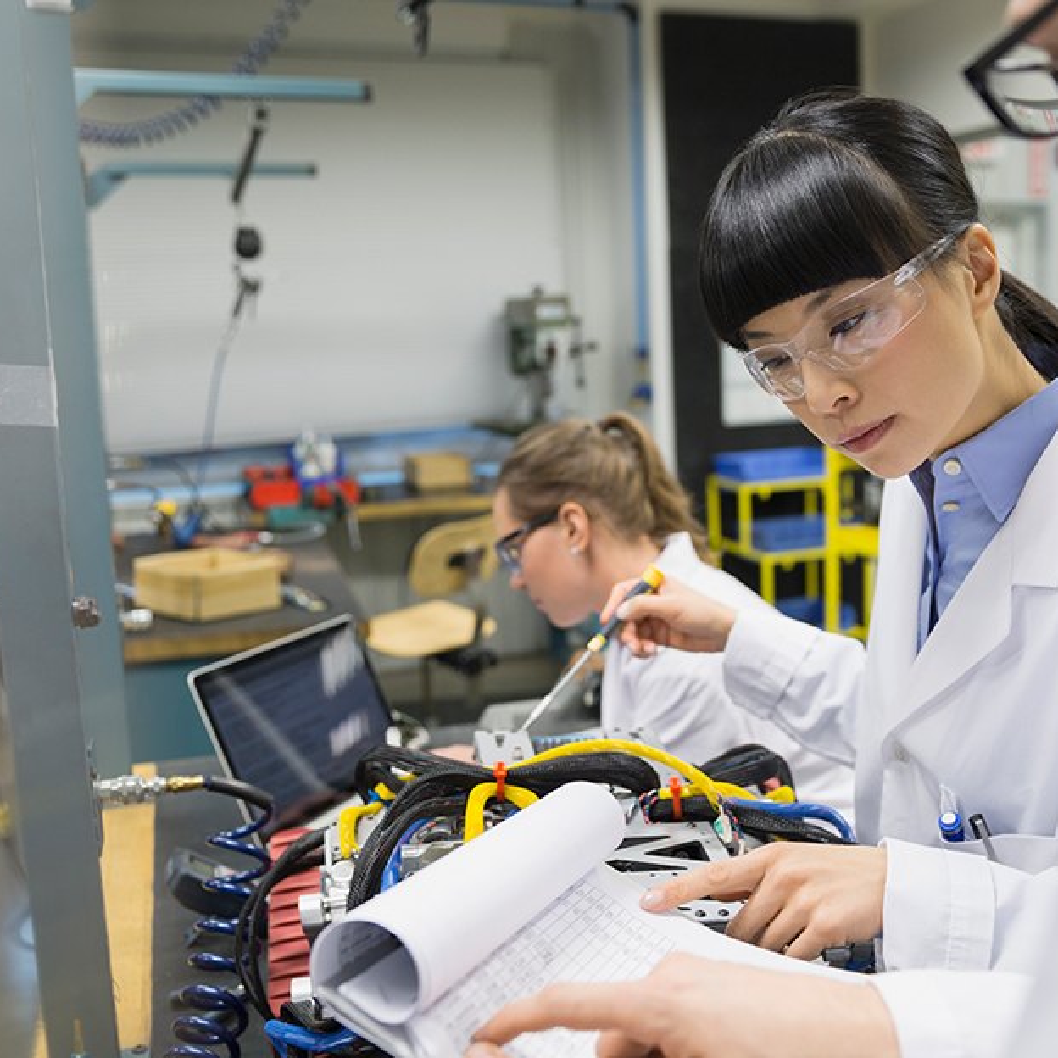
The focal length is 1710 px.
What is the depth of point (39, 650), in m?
1.18
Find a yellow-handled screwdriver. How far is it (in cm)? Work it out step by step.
Location: (594, 645)
Edge pixels: (519, 731), (658, 568)
Apparent size = √((658 - 519)² + (731 - 568)²) = 214 px
Actual size ≈ 20.0 cm
Distance from the camera = focal length × actual size / apparent size = 1710 × 20.0 / 214 = 159.8 cm
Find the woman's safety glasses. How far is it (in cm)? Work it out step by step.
Location: (846, 328)
Edge pixels: (760, 385), (962, 234)
Apparent size = √((962 - 760)² + (385 - 234)²) = 252 px
Actual size ≈ 18.6 cm
Distance from the camera = focal length × actual size / apparent size = 1710 × 18.6 / 252 = 126.2 cm
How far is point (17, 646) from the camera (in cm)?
116.3
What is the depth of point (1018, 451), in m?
1.31
